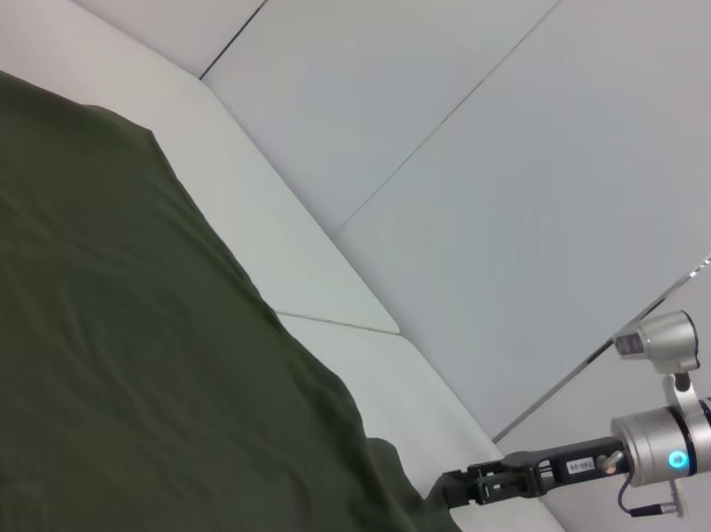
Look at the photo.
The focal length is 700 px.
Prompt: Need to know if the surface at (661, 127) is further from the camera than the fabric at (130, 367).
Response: yes

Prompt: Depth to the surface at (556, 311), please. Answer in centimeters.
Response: Its depth is about 89.8 centimeters.

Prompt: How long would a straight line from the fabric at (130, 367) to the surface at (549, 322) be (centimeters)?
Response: Roughly 59.9 centimeters in a straight line.

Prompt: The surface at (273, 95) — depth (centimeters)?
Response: It's about 114.6 centimeters away.

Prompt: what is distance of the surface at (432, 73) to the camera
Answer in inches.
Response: I'd estimate 39.8 inches.

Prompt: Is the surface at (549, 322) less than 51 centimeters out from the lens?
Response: no

